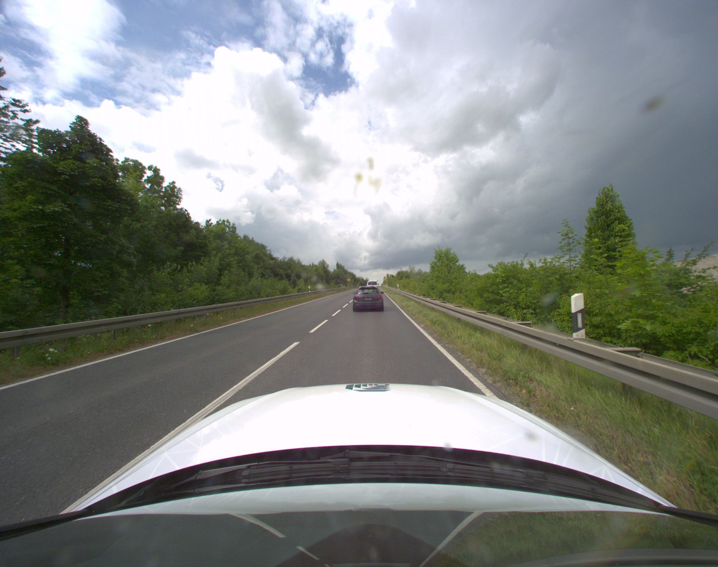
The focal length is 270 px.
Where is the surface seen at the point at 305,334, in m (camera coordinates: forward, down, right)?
(8.19, 1.59, -1.77)

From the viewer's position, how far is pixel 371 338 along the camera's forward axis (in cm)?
756

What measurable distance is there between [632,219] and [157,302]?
764 inches

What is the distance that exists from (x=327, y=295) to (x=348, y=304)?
541 inches

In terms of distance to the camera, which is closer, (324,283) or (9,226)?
(9,226)

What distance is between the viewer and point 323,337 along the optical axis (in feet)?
26.0

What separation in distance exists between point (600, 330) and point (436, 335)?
142 inches

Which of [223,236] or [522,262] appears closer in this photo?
[522,262]

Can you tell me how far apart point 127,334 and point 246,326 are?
368 centimetres

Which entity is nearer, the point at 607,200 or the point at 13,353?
the point at 13,353

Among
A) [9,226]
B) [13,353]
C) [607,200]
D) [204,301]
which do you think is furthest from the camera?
[204,301]

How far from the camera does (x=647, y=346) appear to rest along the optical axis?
5.50 meters

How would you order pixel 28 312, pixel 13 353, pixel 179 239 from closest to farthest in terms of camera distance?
pixel 13 353, pixel 28 312, pixel 179 239

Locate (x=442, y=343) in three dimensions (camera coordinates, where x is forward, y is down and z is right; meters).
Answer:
(6.76, 1.54, 1.97)

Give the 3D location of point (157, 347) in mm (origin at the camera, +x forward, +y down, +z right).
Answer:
(6833, 1643, -5255)

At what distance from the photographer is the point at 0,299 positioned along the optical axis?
20.0ft

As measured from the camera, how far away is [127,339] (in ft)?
24.0

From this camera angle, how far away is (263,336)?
8.12 metres

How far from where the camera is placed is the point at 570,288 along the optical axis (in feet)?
25.1

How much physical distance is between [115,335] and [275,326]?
4.44 meters

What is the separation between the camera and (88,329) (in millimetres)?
6304

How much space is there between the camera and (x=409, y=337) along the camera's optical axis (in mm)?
7610

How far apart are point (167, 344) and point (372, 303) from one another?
9239mm
